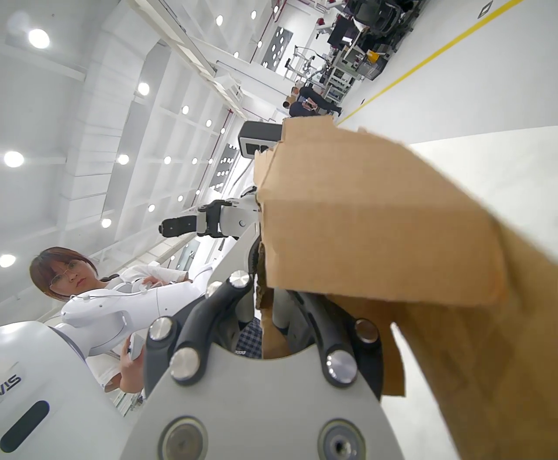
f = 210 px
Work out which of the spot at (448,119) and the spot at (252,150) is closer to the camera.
That's the spot at (252,150).
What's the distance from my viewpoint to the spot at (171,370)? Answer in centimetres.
The spot at (171,370) sits about 5.3 centimetres away.
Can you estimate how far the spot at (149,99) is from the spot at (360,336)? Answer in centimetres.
My estimate is 509.8 centimetres.
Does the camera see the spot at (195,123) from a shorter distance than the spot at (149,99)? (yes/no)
No.
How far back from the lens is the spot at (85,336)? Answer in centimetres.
It's about 39.9 centimetres away.
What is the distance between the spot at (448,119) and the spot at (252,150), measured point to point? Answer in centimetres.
About 149.0 centimetres, straight-line.
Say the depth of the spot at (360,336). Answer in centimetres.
6.5 centimetres.
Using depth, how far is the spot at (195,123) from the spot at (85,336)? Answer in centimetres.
Roughly 580.4 centimetres in a straight line.
